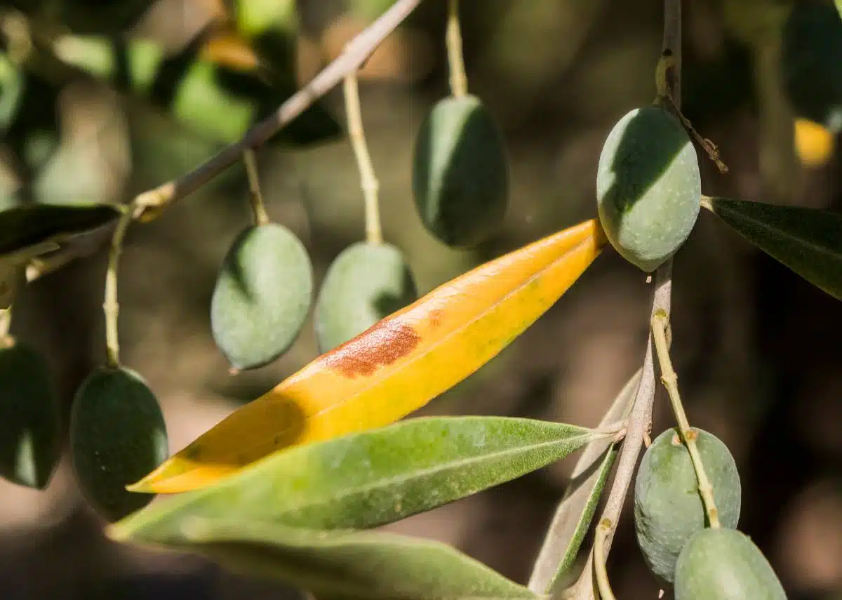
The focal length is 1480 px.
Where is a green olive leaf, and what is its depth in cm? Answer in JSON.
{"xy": [375, 474], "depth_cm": 16.3}
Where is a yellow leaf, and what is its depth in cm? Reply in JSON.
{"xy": [391, 361], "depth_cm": 18.5}
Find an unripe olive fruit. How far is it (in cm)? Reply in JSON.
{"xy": [648, 187], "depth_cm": 17.8}
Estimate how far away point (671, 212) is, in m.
0.178
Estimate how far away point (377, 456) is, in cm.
16.3
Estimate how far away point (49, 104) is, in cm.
27.7
